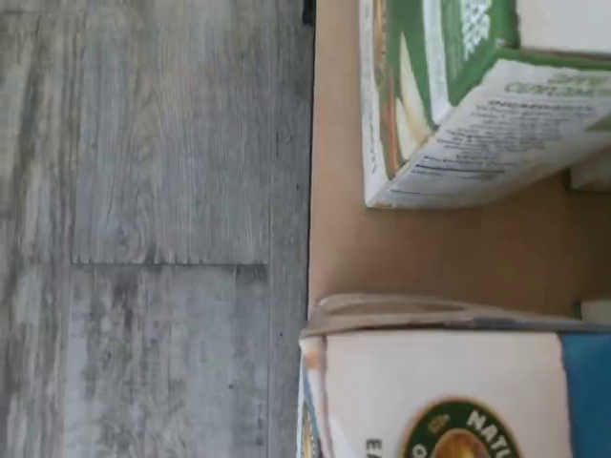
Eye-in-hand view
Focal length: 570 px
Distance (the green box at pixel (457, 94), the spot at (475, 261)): 0.186 m
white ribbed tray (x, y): not in this picture
